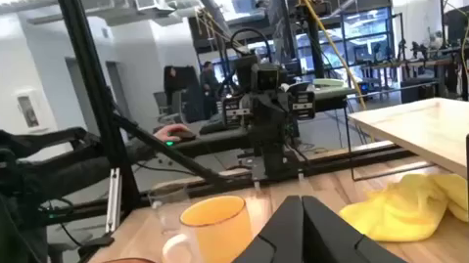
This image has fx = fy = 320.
Operator: In the wrist camera image, does the gripper need to move up or down to point straight at the yellow cloth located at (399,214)?
Robot: down
Operator: Find the left/right offset of the yellow cloth relative to the tips of the gripper. In inches, please. Count right as positive.
Robot: 7.1
Operator: Given the gripper's current pointing direction, how far ahead of the fingertips is the yellow cloth, in inches?
Robot: 12.9
